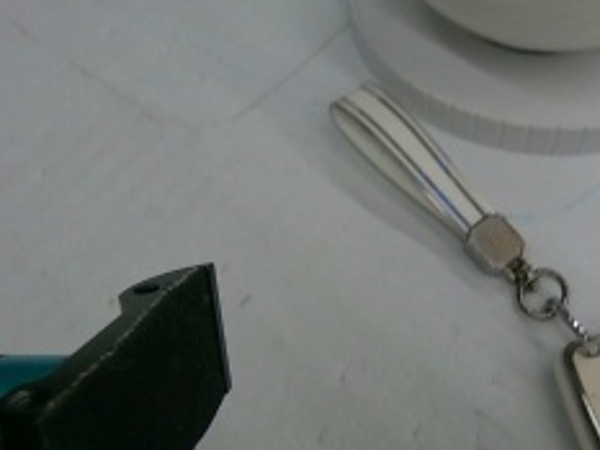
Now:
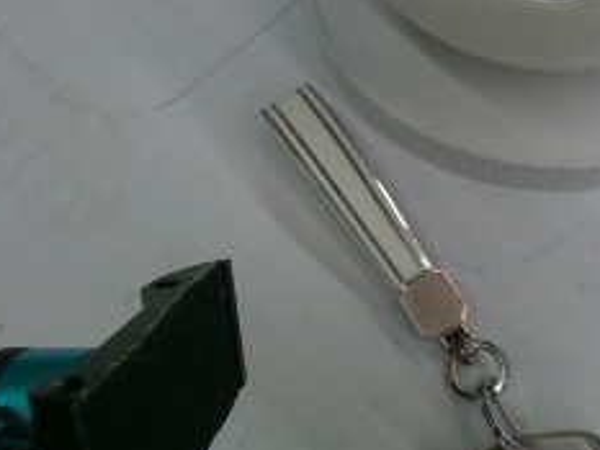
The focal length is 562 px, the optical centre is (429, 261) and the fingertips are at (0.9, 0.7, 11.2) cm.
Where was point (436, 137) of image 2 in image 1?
[480, 113]
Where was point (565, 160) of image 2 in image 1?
[587, 122]
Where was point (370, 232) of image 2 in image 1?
[438, 188]
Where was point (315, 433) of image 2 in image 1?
[407, 361]
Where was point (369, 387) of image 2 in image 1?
[449, 319]
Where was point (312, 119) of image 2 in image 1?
[378, 104]
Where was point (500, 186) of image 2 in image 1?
[534, 154]
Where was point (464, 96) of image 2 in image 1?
[496, 82]
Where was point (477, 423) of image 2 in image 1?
[547, 338]
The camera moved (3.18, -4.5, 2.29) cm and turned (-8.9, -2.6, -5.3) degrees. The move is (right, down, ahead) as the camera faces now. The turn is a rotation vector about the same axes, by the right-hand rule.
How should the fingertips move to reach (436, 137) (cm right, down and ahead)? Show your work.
Same point in image 1: (480, 113)
Lens distortion: small
With the camera's turn undone = (480, 113) rotated by (8.9, 2.6, 5.3) degrees = (528, 21)
Parallax in y = 21 − 137 = -116 px
Pixels from centre = 21 − 261 = -240 px
Depth = (focal length × move down − pixels from centre × move ahead) ÷ parallax = (562 × (-4.5) − (-240) × 2.29) ÷ (-116) = (-2529 − (-549.6)) ÷ (-116) = -1979.4 ÷ (-116) = 17.1 cm
Right of the camera = (x − centre x) × depth ÷ focal length = (436 − 429) × 17.1 ÷ 562 = 0.2 cm
Down from the camera = (y − centre y) × depth ÷ focal length = (137 − 261) × 17.1 ÷ 562 = -3.8 cm
From the fingertips = (right, down, depth) − fingertips = (0.2, -3.8, 17.1) − (0.9, 0.7, 11.2) = (-0.7, -4.5, 5.9) cm
Between the fingers? no
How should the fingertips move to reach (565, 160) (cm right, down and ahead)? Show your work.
Same point in image 1: (587, 122)
Lens distortion: small
With the camera's turn undone = (587, 122) rotated by (8.9, 2.6, 5.3) degrees = (641, 40)
Parallax in y = 40 − 160 = -120 px
Pixels from centre = 40 − 261 = -221 px
Depth = (focal length × move down − pixels from centre × move ahead) ÷ parallax = (562 × (-4.5) − (-221) × 2.29) ÷ (-120) = (-2529 − (-506.09)) ÷ (-120) = -2022.91 ÷ (-120) = 16.9 cm
Right of the camera = (x − centre x) × depth ÷ focal length = (565 − 429) × 16.9 ÷ 562 = 4.1 cm
Down from the camera = (y − centre y) × depth ÷ focal length = (160 − 261) × 16.9 ÷ 562 = -3.0 cm
From the fingertips = (right, down, depth) − fingertips = (4.1, -3.0, 16.9) − (0.9, 0.7, 11.2) = (3.2, -3.7, 5.7) cm
Between the fingers? no
